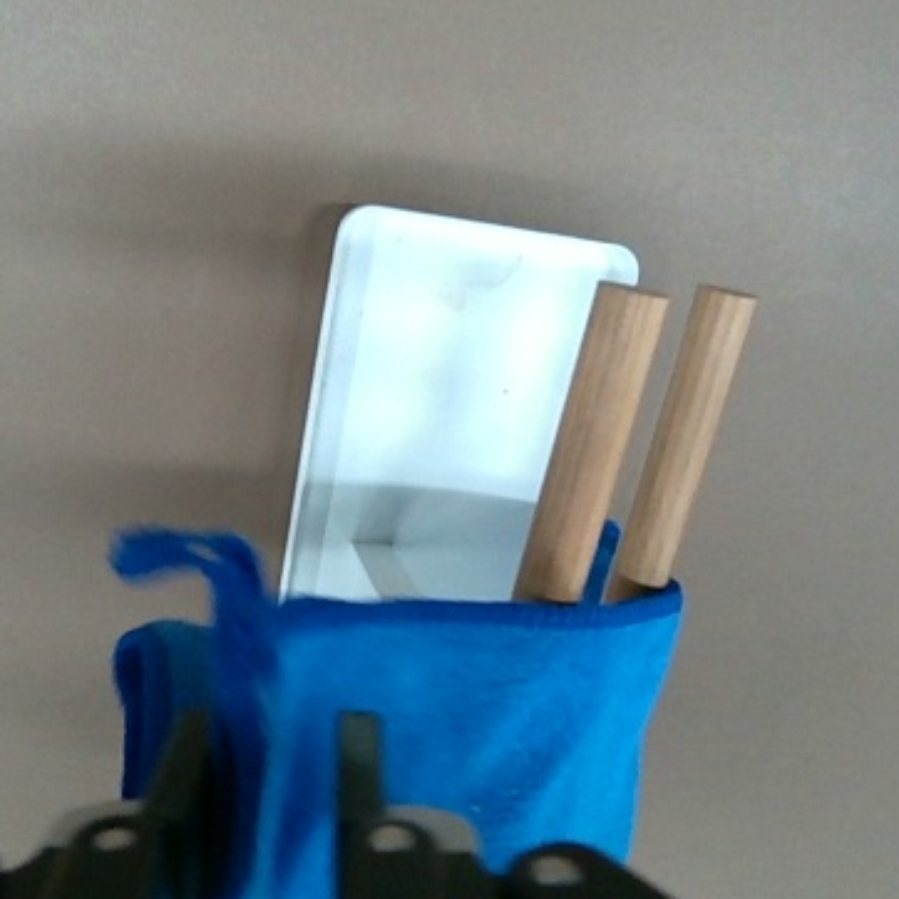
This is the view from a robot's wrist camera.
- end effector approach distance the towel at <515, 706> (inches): 0.8
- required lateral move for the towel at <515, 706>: right
